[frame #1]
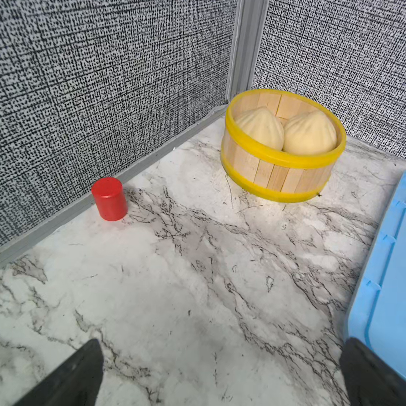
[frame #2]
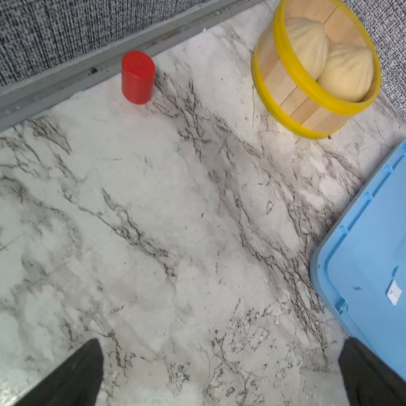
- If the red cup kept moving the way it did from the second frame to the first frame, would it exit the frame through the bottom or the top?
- the bottom
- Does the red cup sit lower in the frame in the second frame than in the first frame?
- no
